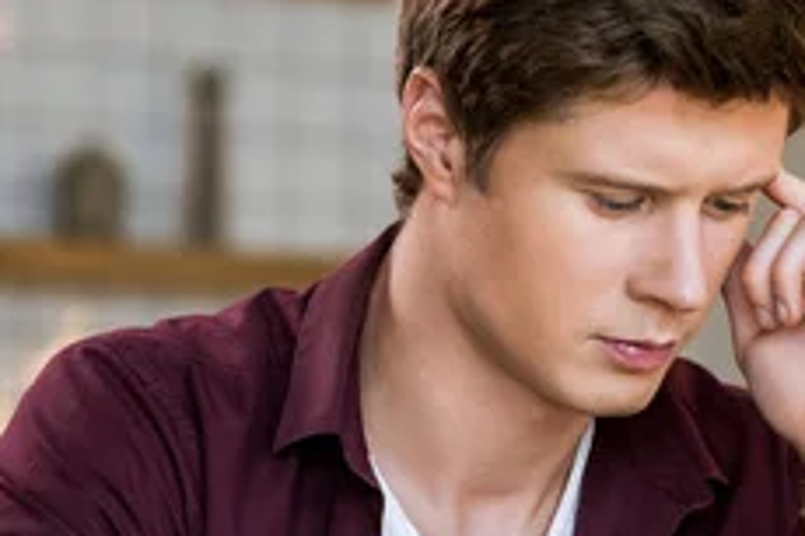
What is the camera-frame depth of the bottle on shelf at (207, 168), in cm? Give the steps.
Edges: (206, 64), (204, 248)
Real size across the line of sight ≈ 27.7 cm
Size in the image = √((206 − 204)² + (248 − 64)²) = 184 px
Focal length ≈ 3360 px
Depth = focal length × real size / size in the image = 3360 × 27.7 / 184 = 505.8 cm
